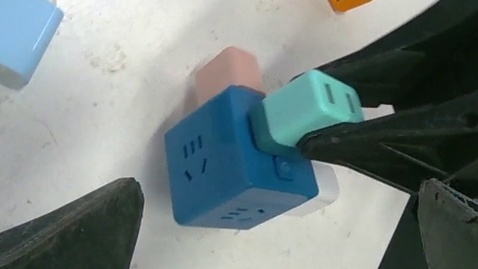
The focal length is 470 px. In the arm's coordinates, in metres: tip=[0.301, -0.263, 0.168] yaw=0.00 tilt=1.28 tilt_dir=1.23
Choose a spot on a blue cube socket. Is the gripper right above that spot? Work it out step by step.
Blue cube socket: pixel (237, 185)
Going straight down, the gripper lands at: (69, 209)
Offset right in the image: about 0.043 m
Offset up in the image: about 0.011 m
Image right, in the arm's axes = (cos(yaw), sin(yaw)) = (cos(0.00), sin(0.00)) = (1.000, 0.000)
Image up, in the arm's axes = (-sin(yaw), cos(yaw)) = (0.000, 1.000)
Move = offset right * image right + offset up * image up = 0.043 * (1.000, 0.000) + 0.011 * (0.000, 1.000) = (0.043, 0.011) m
Target = tip + move = (0.301, -0.263) + (0.043, 0.011) = (0.344, -0.252) m
Length of the move = sqrt(0.043^2 + 0.011^2) = 0.044 m
Lined up (within 0.02 m)? 0.044 >= 0.02, so no
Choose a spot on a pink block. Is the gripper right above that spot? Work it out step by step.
Pink block: pixel (231, 69)
Going straight down, the gripper lands at: (69, 209)
Offset right in the image: about 0.062 m
Offset up in the image: about 0.085 m
Image right, in the arm's axes = (cos(yaw), sin(yaw)) = (cos(0.00), sin(0.00)) = (1.000, 0.000)
Image up, in the arm's axes = (-sin(yaw), cos(yaw)) = (0.000, 1.000)
Move = offset right * image right + offset up * image up = 0.062 * (1.000, 0.000) + 0.085 * (0.000, 1.000) = (0.062, 0.085) m
Target = tip + move = (0.301, -0.263) + (0.062, 0.085) = (0.363, -0.178) m
Length of the move = sqrt(0.062^2 + 0.085^2) = 0.105 m
Lined up (within 0.02 m)? 0.105 >= 0.02, so no
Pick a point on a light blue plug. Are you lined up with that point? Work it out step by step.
Light blue plug: pixel (314, 104)
Going straight down, the gripper lands at: (69, 209)
Offset right in the image: about 0.053 m
Offset up in the image: about 0.046 m
Image right, in the arm's axes = (cos(yaw), sin(yaw)) = (cos(0.00), sin(0.00)) = (1.000, 0.000)
Image up, in the arm's axes = (-sin(yaw), cos(yaw)) = (0.000, 1.000)
Move = offset right * image right + offset up * image up = 0.053 * (1.000, 0.000) + 0.046 * (0.000, 1.000) = (0.053, 0.046) m
Target = tip + move = (0.301, -0.263) + (0.053, 0.046) = (0.354, -0.217) m
Length of the move = sqrt(0.053^2 + 0.046^2) = 0.070 m
Lined up (within 0.02 m)? 0.070 >= 0.02, so no
